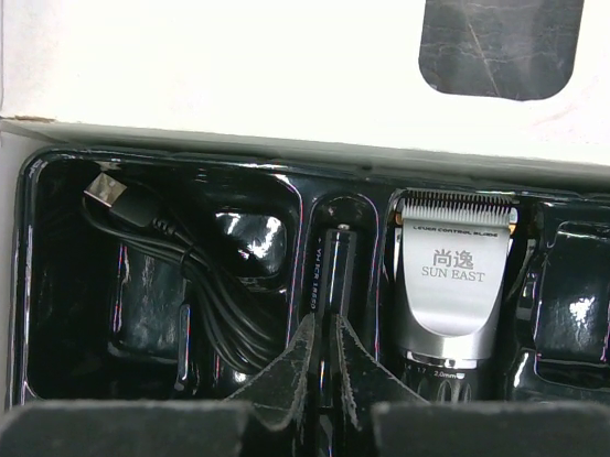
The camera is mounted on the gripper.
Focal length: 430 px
### Lateral offset direction of the clipper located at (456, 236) relative to the TCP: left or right?
Right, no doubt.

### How much approach distance remains between the fingertips and the clipper? Roughly is fine.
The clipper is 27 mm ahead.

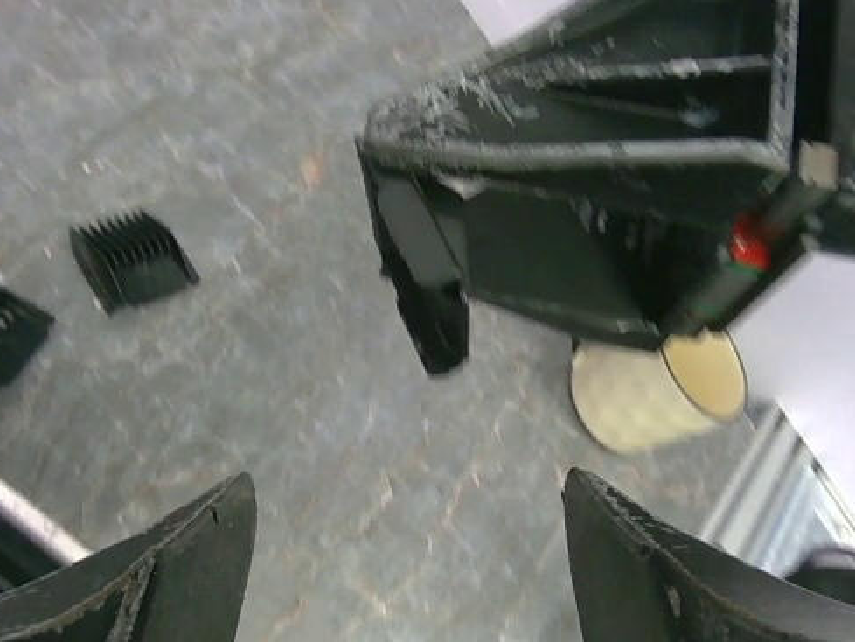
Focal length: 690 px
### Lateral offset direction of the black comb guard located at (133, 263) relative to the TCP: left or right?
Left, no doubt.

### How much approach distance remains between the fingertips and the black comb guard located at (133, 263)? Roughly is fine.
The black comb guard located at (133, 263) is 185 mm ahead.

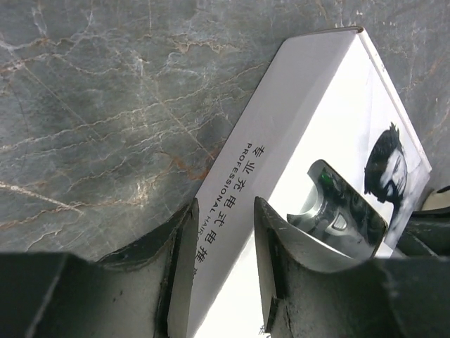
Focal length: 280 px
### Lateral offset direction of the box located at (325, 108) relative to the TCP: left or right?
Right, no doubt.

### How much approach distance remains between the fingertips and the box? Roughly is fine.
The box is 48 mm ahead.

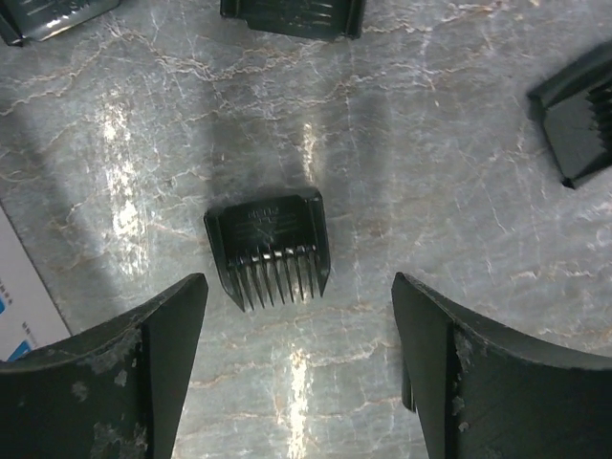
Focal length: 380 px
### Lateral offset direction of the black comb guard located at (269, 243) relative to the TCP: left or right?
Left, no doubt.

### How much approach distance remains between the fingertips and the black comb guard located at (269, 243)? Roughly is fine.
The black comb guard located at (269, 243) is 18 mm ahead.

